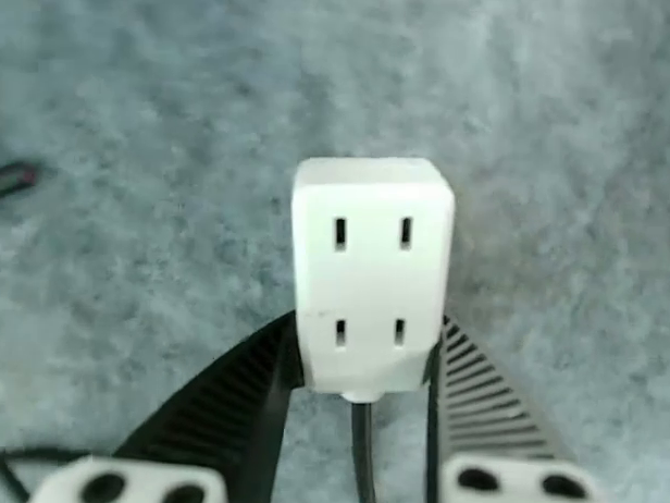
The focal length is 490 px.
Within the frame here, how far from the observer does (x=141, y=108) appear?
9.5 centimetres

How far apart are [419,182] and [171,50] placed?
2.02 inches

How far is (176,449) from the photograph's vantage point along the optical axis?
0.273 ft

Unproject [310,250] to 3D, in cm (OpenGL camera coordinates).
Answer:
(-0.5, 0.0, -9.5)

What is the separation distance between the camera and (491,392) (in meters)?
0.094

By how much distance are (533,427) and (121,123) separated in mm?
95

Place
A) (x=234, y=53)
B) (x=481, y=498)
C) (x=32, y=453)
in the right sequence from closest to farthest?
1. (x=481, y=498)
2. (x=234, y=53)
3. (x=32, y=453)

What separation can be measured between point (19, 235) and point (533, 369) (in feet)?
0.417

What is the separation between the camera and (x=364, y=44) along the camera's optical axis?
0.091m

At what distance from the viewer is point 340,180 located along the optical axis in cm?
9.1

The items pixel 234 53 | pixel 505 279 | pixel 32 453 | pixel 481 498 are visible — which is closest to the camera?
pixel 481 498

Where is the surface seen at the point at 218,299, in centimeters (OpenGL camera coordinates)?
(-2.8, -1.1, -11.6)

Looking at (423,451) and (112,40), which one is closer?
(112,40)

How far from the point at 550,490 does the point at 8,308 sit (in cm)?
11.8

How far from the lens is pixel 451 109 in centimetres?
9.7

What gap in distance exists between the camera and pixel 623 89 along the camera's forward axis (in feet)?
0.316

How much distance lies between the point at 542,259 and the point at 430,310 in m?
0.032

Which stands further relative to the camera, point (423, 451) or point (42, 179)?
point (423, 451)

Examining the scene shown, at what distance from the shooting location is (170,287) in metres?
0.114

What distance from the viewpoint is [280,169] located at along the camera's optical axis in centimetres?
10.2

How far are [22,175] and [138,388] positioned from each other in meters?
0.059

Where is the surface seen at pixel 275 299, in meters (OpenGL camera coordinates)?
(-0.014, -0.012, -0.117)

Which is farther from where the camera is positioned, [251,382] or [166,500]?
[251,382]
